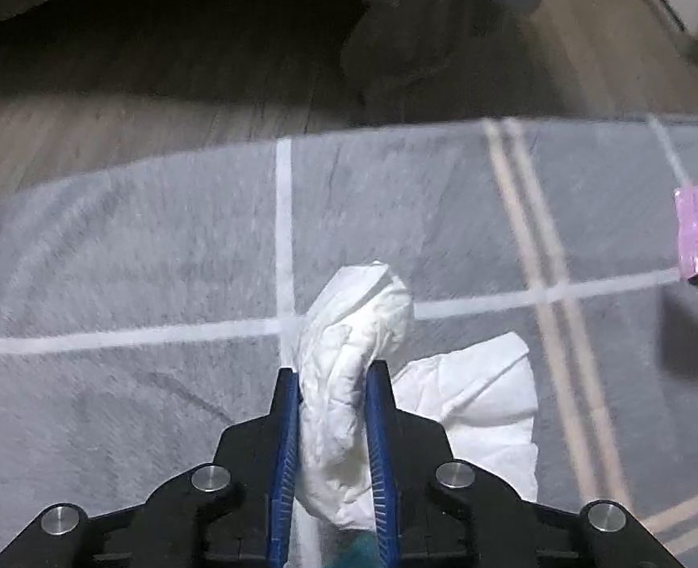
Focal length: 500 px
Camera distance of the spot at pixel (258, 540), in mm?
67 millimetres
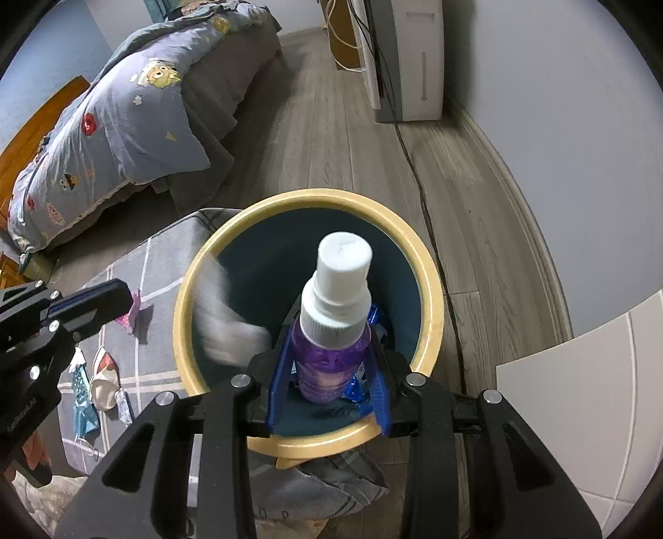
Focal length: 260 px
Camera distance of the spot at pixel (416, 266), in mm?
210 millimetres
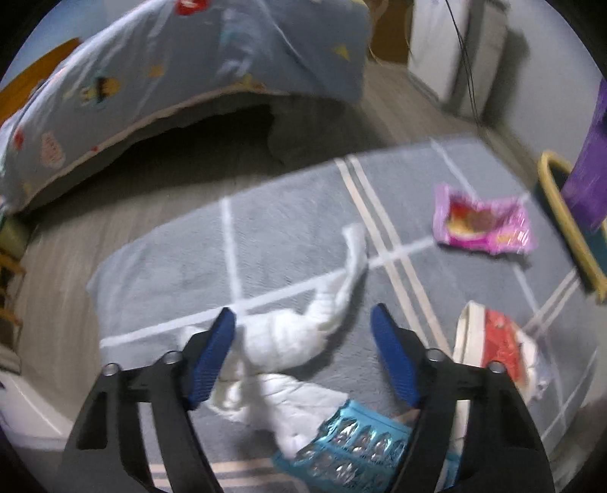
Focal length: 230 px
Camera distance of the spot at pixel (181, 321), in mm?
158 millimetres
